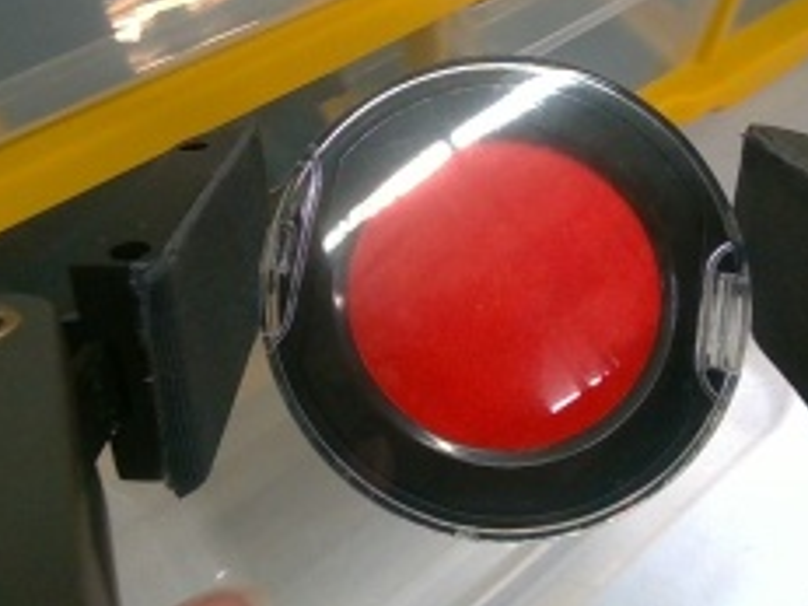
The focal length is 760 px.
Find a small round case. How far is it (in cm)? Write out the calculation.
Position in the image: (505, 348)
Edges: (264, 299), (746, 299)
Span in pixels = 746 - 264 = 482 px
Actual span: about 5.5 cm
Depth = focal length * actual span / span in pixels = 760 * 5.5 / 482 = 8.7 cm
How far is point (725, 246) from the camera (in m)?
0.088
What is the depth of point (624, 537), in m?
0.214
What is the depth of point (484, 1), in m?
0.177
